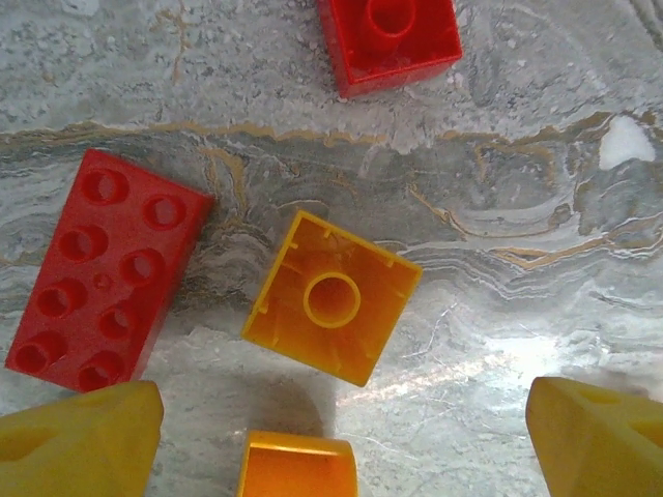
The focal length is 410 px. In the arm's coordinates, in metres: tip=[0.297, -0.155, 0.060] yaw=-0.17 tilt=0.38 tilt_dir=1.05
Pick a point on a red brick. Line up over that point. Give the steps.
Red brick: at (392, 39)
Spot straight below the gripper: (341, 398)
Gap right in the picture: about 0.016 m
Gap up in the picture: about 0.088 m
Picture right, in the arm's axes = (cos(yaw), sin(yaw)) = (cos(-0.17), sin(-0.17)) = (0.986, -0.169)
Picture up, in the arm's axes = (-sin(yaw), cos(yaw)) = (0.169, 0.986)
Move = gap right * picture right + gap up * picture up = 0.016 * (0.986, -0.169) + 0.088 * (0.169, 0.986) = (0.031, 0.084) m
New position = tip + move = (0.297, -0.155) + (0.031, 0.084) = (0.328, -0.071) m
Distance to move = sqrt(0.031^2 + 0.084^2) = 0.090 m
Lined up already (within 0.02 m)? 0.090 >= 0.02, so no
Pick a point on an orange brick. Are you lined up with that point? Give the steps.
Orange brick: at (298, 466)
Spot straight below the gripper: (341, 398)
Gap right in the picture: about -0.010 m
Gap up in the picture: about -0.029 m
Picture right, in the arm's axes = (cos(yaw), sin(yaw)) = (cos(-0.17), sin(-0.17)) = (0.986, -0.169)
Picture up, in the arm's axes = (-sin(yaw), cos(yaw)) = (0.169, 0.986)
Move = gap right * picture right + gap up * picture up = -0.010 * (0.986, -0.169) + (-0.029) * (0.169, 0.986) = (-0.015, -0.027) m
New position = tip + move = (0.297, -0.155) + (-0.015, -0.027) = (0.282, -0.182) m
Distance to move = sqrt((-0.015)^2 + (-0.027)^2) = 0.031 m
Lined up (within 0.02 m)? 0.031 >= 0.02, so no
